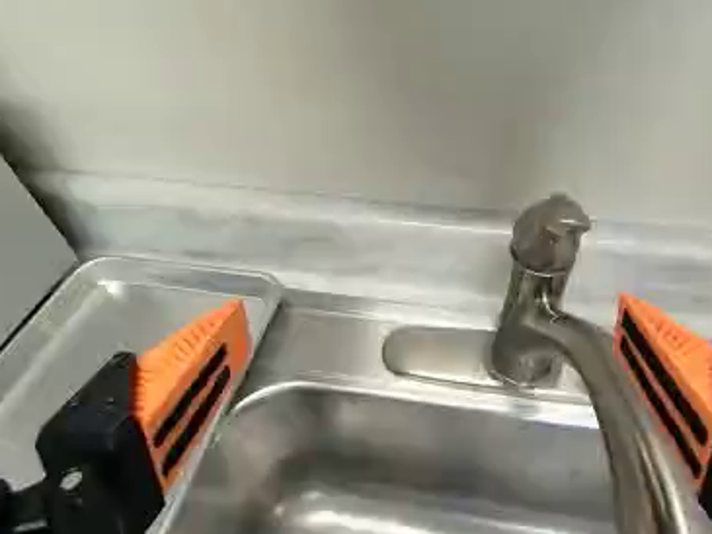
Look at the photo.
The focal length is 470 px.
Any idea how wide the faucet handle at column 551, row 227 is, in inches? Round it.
2 in

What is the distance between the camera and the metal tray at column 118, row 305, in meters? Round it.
0.51 m

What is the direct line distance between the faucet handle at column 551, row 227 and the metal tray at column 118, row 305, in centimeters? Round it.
47 cm

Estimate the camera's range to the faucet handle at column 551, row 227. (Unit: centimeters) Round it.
31 cm

